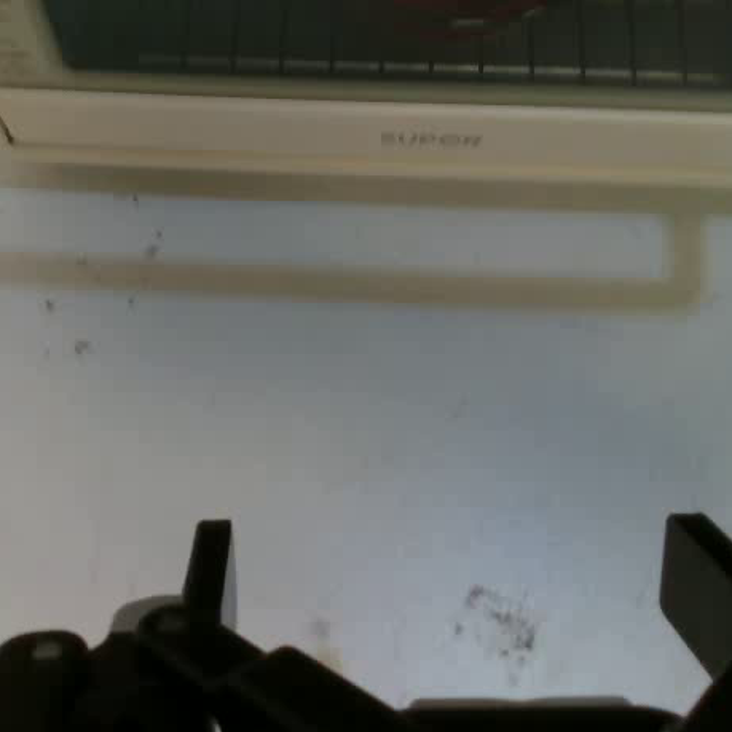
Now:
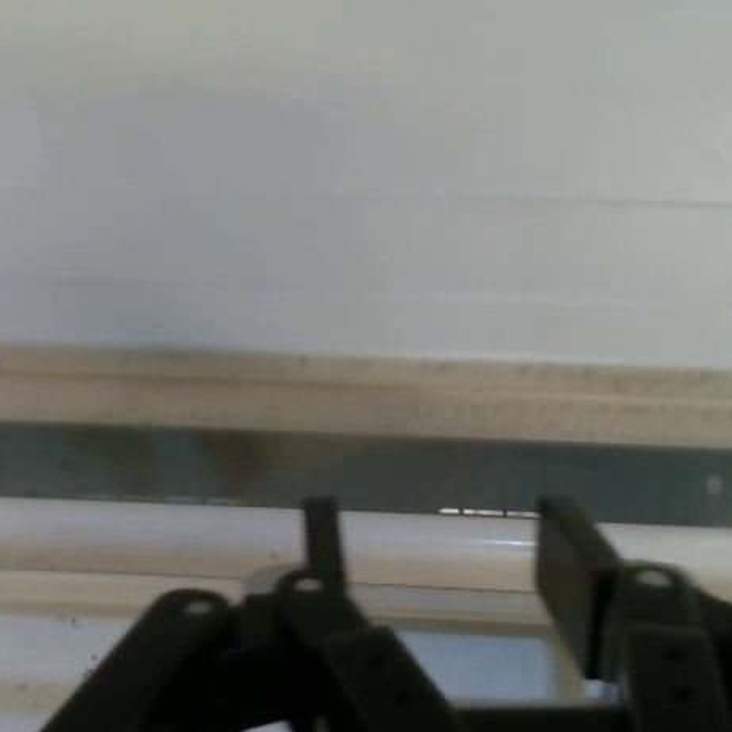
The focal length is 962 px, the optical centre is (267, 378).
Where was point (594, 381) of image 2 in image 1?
out of view
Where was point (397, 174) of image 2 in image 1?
out of view
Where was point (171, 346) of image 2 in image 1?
out of view
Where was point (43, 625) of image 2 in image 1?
[101, 204]
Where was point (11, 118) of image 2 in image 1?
out of view
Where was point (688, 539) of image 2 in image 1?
out of view
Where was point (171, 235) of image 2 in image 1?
out of view
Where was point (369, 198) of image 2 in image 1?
out of view
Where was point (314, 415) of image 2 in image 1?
out of view
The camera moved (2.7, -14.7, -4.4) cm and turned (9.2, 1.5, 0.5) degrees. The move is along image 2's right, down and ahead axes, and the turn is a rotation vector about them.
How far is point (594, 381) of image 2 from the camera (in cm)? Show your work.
Same point in image 1: out of view, so can't triangulate
Depth ≈ 26.5 cm
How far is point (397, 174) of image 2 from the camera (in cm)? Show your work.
Same point in image 1: out of view, so can't triangulate
Depth ≈ 28.5 cm
